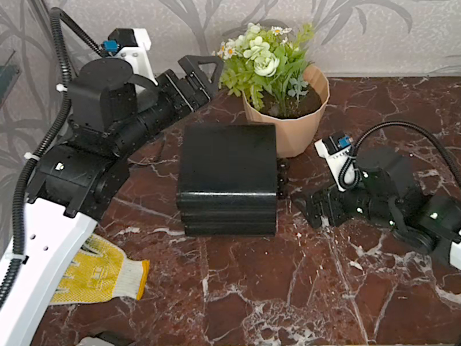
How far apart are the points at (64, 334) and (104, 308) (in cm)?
7.9
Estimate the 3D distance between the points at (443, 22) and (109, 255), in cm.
100.8
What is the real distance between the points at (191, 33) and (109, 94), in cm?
73.7
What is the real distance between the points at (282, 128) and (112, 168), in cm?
49.2
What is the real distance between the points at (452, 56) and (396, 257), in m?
0.630
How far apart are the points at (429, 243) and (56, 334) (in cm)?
69.9
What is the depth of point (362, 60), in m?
1.236
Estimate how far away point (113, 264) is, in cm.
87.7
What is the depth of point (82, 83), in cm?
44.9
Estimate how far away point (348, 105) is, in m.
1.168
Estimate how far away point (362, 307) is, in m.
0.834
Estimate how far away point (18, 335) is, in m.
0.399
